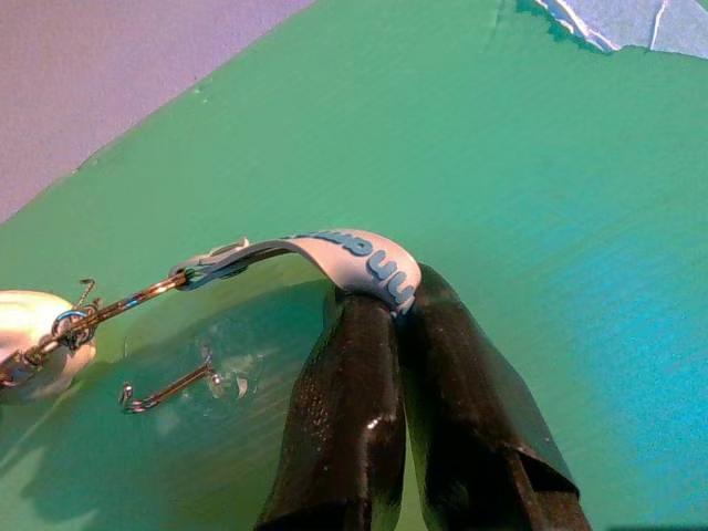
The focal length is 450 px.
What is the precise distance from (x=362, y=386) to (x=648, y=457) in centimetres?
6.1

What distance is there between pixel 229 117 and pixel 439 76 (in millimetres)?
65

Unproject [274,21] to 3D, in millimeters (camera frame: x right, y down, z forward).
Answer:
(-26, -77, 145)

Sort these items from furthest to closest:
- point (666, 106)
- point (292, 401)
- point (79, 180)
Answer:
1. point (79, 180)
2. point (666, 106)
3. point (292, 401)

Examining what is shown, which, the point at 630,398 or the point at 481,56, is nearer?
the point at 630,398

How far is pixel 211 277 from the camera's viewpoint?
0.375 feet

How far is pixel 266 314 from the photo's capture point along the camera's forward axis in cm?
11.2

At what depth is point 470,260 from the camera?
4.04 inches

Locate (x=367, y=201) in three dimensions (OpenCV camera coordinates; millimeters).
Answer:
(3, -15, 116)

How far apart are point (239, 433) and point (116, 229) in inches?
2.99

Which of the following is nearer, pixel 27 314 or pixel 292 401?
pixel 292 401

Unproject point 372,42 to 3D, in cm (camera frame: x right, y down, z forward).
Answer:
(0.5, -6.4, 13.1)

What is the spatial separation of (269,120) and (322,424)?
102 millimetres

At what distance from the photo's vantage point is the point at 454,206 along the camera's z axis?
0.357 ft

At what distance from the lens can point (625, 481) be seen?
0.082 meters

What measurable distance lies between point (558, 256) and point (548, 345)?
0.065ft

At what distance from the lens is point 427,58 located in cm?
12.5

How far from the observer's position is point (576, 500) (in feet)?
0.189

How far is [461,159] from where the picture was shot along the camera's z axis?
0.113 metres

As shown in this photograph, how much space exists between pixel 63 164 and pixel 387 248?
0.130 m

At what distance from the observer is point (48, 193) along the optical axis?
0.154 m

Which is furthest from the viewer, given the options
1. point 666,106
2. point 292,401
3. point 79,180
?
point 79,180

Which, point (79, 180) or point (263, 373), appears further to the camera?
point (79, 180)
